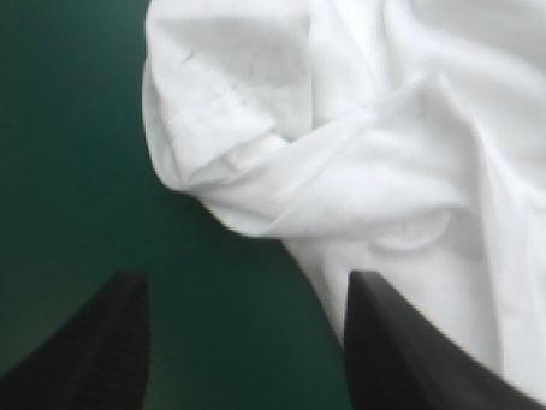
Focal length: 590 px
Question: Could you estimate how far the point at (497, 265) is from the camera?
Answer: 9.0 inches

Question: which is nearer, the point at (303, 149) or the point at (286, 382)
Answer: the point at (303, 149)

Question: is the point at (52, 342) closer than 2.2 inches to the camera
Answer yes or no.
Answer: no

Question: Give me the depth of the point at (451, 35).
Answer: 9.1 inches

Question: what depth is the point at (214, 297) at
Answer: 9.7 inches

